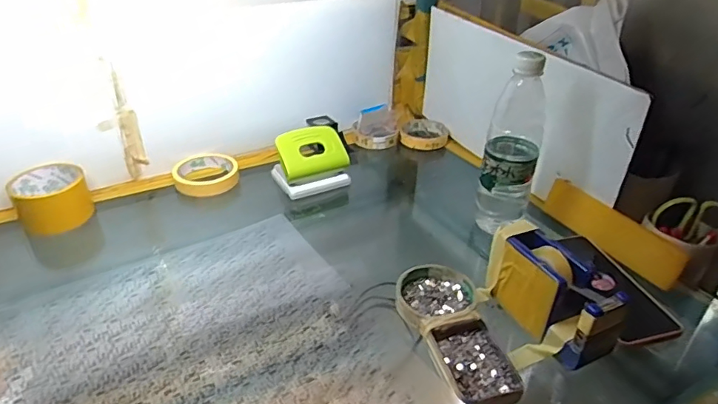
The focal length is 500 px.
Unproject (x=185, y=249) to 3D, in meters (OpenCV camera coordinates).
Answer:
(-0.219, 0.060, 0.624)

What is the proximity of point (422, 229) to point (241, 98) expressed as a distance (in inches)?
17.99

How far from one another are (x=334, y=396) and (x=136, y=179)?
19.50 inches

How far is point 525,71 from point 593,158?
166mm

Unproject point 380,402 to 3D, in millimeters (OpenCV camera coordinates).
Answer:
(18, 171, 423)

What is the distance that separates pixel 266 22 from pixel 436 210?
483mm

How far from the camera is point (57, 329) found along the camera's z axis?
0.50 m

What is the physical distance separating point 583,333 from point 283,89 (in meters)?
0.70

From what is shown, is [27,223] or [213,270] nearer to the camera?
[213,270]

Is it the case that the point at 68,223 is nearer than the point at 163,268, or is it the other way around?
the point at 163,268

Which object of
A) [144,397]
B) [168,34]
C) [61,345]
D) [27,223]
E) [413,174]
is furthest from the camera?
[413,174]

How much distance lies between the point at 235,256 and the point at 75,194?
24.9 centimetres

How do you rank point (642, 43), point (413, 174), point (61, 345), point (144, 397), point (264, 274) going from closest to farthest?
1. point (144, 397)
2. point (61, 345)
3. point (264, 274)
4. point (642, 43)
5. point (413, 174)

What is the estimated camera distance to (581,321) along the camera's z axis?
0.44m

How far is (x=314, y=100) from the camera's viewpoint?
946 mm

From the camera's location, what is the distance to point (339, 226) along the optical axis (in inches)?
43.70

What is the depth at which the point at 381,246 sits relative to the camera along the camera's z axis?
1134mm

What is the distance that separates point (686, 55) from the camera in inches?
25.87

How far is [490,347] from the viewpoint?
0.48m

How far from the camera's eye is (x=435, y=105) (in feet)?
3.12

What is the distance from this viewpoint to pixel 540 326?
489 mm

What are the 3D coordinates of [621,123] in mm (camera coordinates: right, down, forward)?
(309, -92, 583)

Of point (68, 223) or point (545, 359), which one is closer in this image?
point (545, 359)
